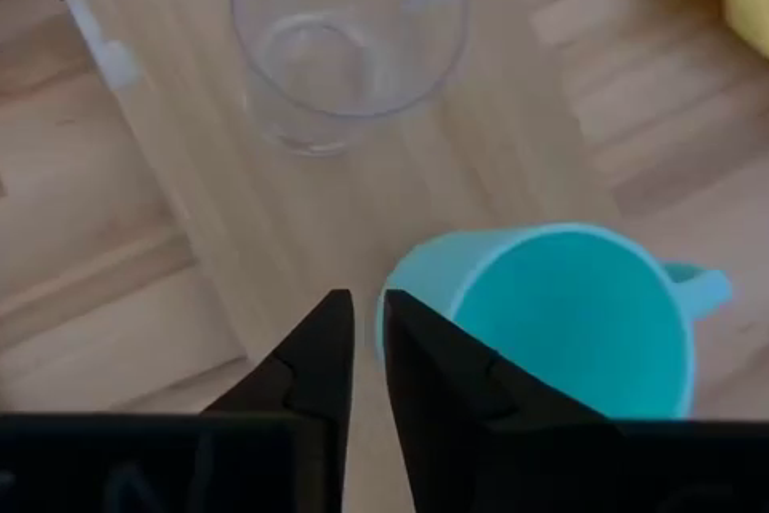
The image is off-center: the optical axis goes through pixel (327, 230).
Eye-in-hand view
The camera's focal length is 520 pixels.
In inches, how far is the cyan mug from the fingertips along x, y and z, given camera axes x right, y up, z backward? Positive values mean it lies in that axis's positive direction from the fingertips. (3.6, -0.9, -3.1)
